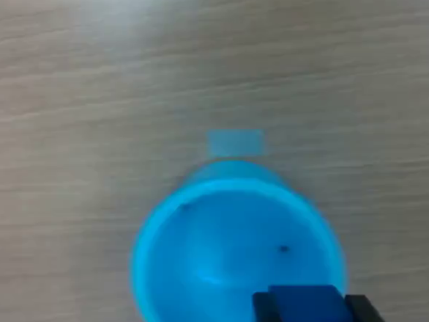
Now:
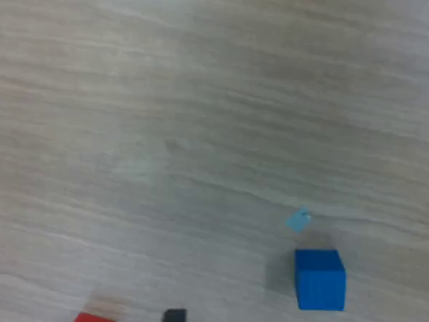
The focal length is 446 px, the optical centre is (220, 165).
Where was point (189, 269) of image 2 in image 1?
out of view
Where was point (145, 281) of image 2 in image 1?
out of view
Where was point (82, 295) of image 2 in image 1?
out of view
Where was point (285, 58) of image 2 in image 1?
out of view
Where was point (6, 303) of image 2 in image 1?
out of view
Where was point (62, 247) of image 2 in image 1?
out of view
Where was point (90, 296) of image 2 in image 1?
out of view
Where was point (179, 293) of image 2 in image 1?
out of view
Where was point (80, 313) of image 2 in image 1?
out of view
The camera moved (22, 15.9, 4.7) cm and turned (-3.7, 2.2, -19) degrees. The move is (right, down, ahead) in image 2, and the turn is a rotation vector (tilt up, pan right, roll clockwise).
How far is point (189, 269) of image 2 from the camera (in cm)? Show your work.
In image 1: out of view, so can't triangulate
Depth by eye ~ 28.3 cm
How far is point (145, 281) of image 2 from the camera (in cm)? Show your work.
In image 1: out of view, so can't triangulate
Depth by eye ~ 28.8 cm
